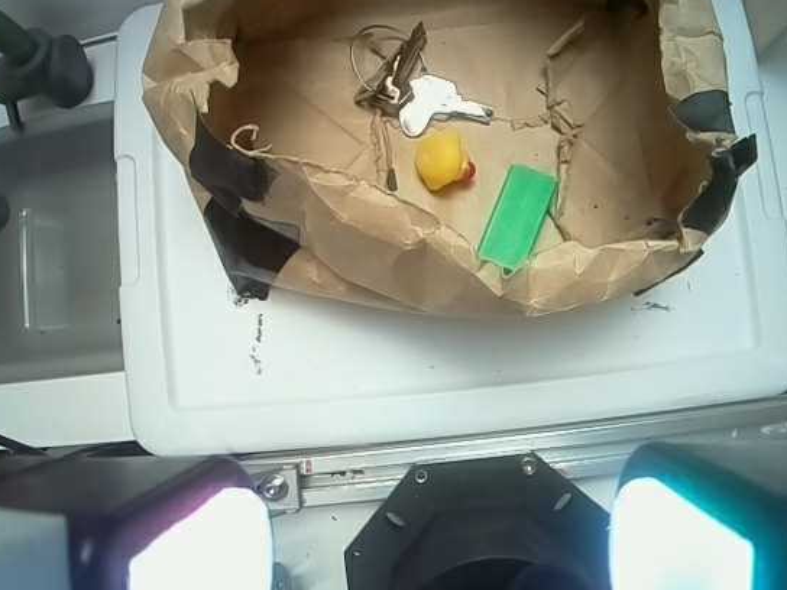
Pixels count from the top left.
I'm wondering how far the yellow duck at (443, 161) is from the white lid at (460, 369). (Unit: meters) About 0.121 meters apart.
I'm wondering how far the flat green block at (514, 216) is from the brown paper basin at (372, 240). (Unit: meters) About 0.116 meters apart.
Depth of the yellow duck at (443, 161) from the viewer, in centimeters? About 27.1 centimeters from the camera.
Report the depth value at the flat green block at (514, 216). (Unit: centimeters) It's roughly 27.6 centimeters from the lens.
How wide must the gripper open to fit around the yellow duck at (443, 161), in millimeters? It's about 29 millimeters across.
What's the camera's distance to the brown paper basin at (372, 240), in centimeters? Roughly 19.0 centimeters from the viewpoint.
